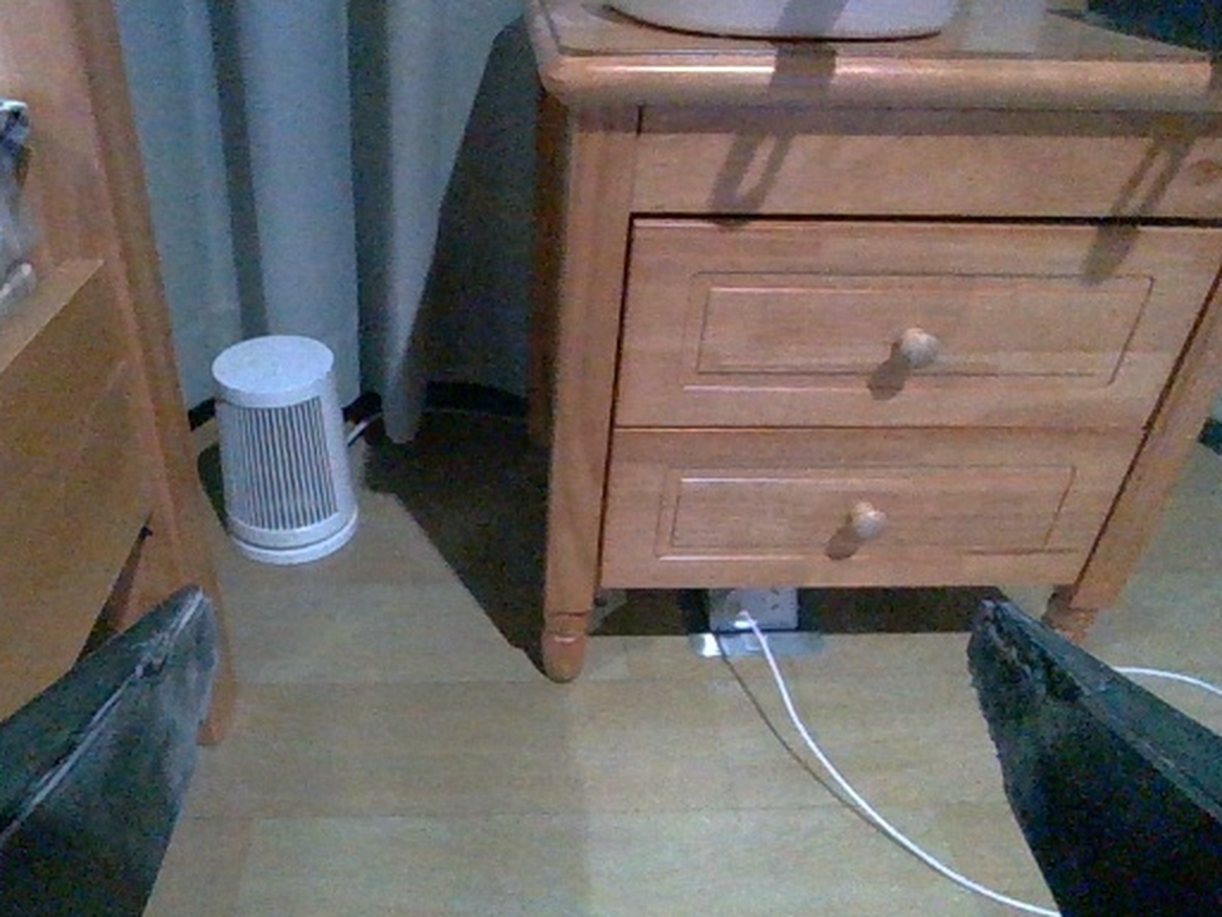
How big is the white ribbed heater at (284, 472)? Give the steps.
Real span ≈ 21.3 cm
Opposite edges: (264, 340), (299, 561)
Span in the image = sqrt((299 - 264)^2 + (561 - 340)^2) = 224 px
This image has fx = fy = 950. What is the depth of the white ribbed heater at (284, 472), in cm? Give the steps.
Distance = focal length * real span / span in the image = 950 * 21.3 / 224 = 90.3 cm
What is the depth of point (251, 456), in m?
0.863
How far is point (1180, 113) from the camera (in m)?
0.556
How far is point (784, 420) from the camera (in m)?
0.660
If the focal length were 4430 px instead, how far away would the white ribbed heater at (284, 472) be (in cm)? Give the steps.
Distance = focal length * real span / span in the image = 4430 * 21.3 / 224 = 421.2 cm
